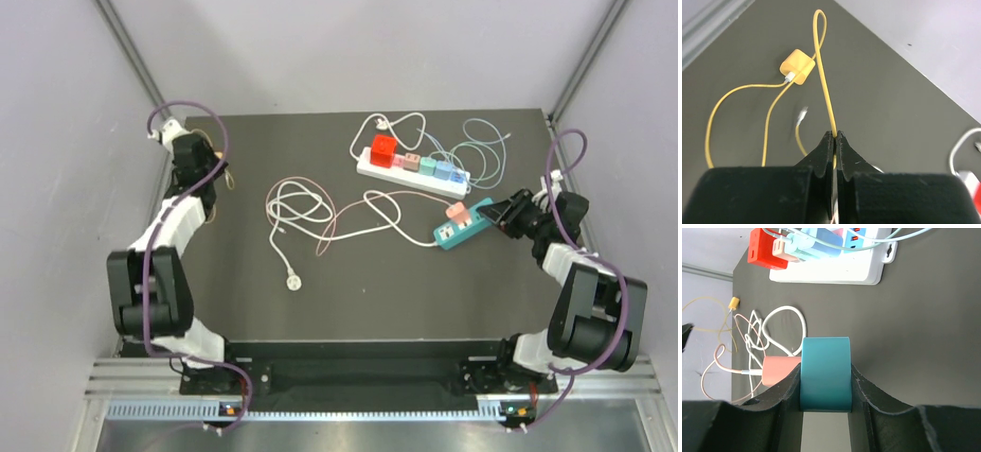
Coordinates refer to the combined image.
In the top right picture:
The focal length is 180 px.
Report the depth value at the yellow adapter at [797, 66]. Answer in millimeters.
289 millimeters
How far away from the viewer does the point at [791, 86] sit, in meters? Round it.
0.31 meters
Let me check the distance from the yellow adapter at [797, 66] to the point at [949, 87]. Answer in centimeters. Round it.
38 centimeters
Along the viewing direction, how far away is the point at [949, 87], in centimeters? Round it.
45 centimeters
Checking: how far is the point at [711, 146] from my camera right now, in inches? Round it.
10 inches
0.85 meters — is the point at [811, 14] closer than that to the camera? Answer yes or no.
yes
